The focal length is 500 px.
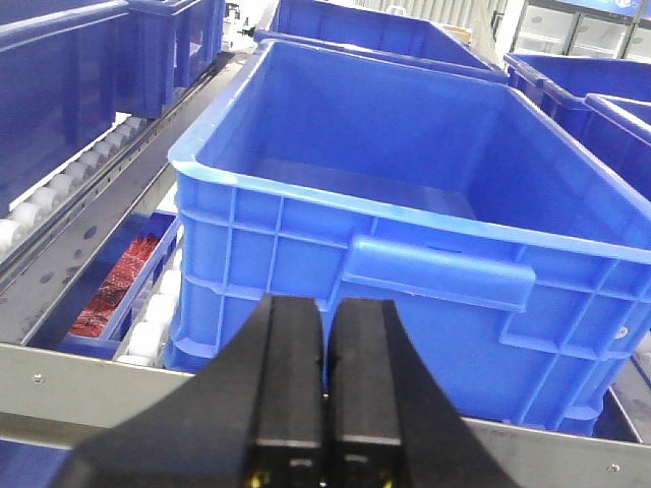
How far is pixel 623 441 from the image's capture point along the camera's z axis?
37.1 centimetres

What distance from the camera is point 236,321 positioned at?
0.337 m

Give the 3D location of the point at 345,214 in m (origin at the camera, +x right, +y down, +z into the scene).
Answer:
(0.017, -0.004, 0.288)

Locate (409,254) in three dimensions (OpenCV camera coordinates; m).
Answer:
(0.054, 0.019, 0.285)

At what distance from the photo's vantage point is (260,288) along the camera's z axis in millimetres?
325

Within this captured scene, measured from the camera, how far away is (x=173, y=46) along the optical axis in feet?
2.347

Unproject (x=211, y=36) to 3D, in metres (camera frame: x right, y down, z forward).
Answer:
(-0.212, -0.377, 1.018)

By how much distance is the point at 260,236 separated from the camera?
30.2 cm

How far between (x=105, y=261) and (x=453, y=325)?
1.035 feet

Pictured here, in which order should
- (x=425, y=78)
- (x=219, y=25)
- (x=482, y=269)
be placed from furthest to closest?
(x=219, y=25) > (x=425, y=78) > (x=482, y=269)

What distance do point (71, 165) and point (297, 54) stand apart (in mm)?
318

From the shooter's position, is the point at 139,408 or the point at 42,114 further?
the point at 42,114

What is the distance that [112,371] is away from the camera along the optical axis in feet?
1.141

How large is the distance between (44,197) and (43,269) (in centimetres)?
16.6

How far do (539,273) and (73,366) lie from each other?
31.1 cm

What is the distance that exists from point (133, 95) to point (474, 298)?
0.623 m

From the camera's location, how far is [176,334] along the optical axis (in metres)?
0.349

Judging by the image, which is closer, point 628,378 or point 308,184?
point 628,378

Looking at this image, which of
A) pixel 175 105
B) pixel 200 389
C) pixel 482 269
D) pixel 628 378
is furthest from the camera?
pixel 175 105

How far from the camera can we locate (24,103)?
0.470m

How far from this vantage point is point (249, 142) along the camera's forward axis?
0.580 m

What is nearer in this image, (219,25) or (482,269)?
(482,269)

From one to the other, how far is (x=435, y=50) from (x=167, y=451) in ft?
3.424
